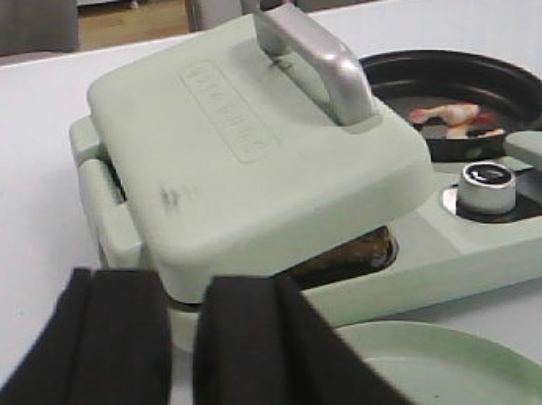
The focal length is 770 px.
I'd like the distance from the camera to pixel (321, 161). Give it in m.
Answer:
Its depth is about 0.432 meters.
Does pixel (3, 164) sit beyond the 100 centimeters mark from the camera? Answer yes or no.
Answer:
No
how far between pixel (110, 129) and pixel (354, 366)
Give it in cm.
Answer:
About 45.4 centimeters apart.
